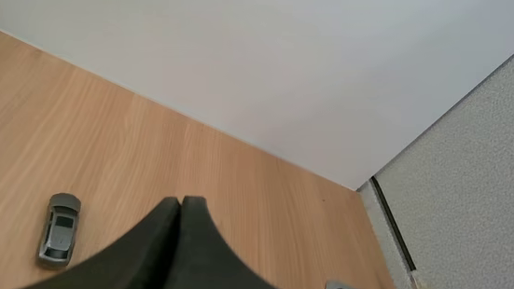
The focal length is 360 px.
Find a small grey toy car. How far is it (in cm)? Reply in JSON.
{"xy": [57, 243], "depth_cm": 28.4}
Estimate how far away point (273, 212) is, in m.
0.48
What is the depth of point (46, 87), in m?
0.42
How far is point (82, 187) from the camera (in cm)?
35.5
